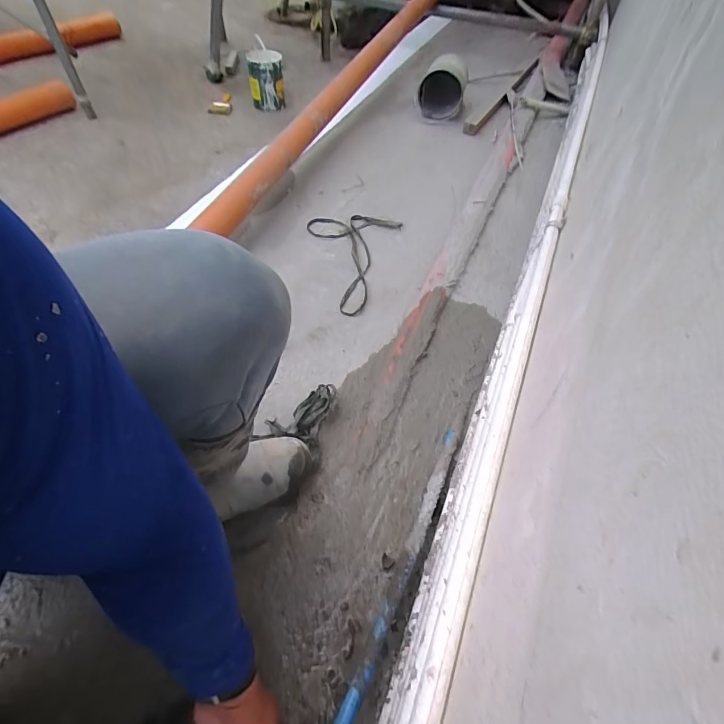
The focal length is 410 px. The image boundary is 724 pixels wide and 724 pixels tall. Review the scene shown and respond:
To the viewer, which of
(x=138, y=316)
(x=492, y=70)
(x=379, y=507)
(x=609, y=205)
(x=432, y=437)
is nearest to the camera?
(x=138, y=316)

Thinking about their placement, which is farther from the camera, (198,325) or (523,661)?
(198,325)

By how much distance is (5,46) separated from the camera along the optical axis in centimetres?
159.7

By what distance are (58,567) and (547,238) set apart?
2.850ft

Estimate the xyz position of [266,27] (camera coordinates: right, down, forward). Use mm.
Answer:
(-405, -1415, 1746)

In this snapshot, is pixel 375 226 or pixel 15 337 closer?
pixel 15 337

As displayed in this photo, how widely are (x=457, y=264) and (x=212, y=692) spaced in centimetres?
100.1

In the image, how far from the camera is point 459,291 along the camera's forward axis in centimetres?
108.4

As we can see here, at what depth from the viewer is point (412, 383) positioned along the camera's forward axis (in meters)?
0.89

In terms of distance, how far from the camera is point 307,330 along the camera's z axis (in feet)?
3.21

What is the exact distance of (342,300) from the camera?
3.309 ft

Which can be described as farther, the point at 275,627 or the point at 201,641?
the point at 275,627

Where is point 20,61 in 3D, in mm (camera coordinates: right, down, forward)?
(-1305, -1151, 1581)

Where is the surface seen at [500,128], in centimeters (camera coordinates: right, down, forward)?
(55.9, -94.0, 166.6)

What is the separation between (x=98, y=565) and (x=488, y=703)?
0.935 feet

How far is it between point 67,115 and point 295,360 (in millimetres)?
1526

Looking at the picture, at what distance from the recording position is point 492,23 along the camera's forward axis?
7.299ft

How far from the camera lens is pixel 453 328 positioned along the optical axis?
991mm

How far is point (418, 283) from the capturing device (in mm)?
1076

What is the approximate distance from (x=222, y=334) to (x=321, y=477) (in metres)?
0.48

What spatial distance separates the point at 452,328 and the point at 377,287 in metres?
0.24

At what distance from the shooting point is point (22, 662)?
577 mm

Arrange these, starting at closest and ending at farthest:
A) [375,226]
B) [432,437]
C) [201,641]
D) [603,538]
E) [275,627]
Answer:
1. [603,538]
2. [201,641]
3. [275,627]
4. [432,437]
5. [375,226]
